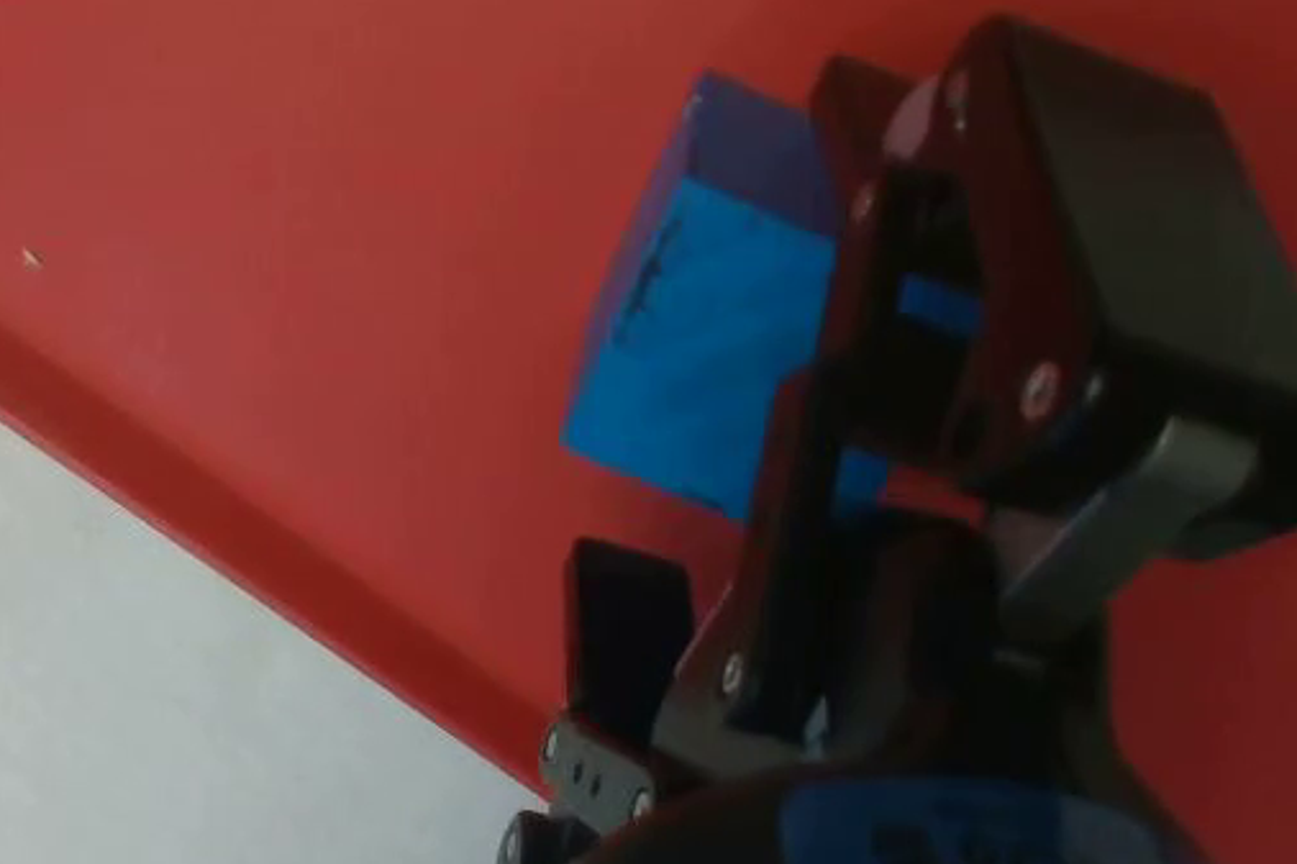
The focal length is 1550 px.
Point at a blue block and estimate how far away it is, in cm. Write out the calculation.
Pixel: (695, 339)
Endpoints: (640, 478), (796, 113)
Size in the image = sqrt((796 - 640)^2 + (478 - 113)^2) = 397 px
Physical size ≈ 6.4 cm
Distance = focal length * physical size / size in the image = 1550 * 6.4 / 397 = 25.0 cm
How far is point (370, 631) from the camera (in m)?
0.329
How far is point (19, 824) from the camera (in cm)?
39.3
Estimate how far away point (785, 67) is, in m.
0.256
